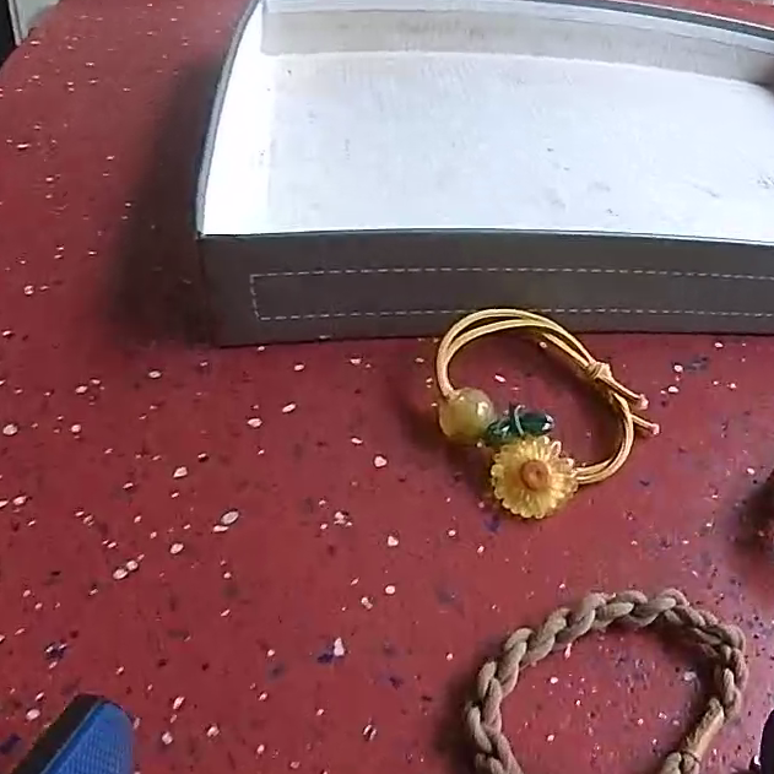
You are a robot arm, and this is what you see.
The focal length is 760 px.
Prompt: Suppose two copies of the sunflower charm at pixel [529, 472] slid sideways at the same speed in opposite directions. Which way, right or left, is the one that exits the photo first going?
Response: Right

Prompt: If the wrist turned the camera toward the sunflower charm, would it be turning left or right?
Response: Right

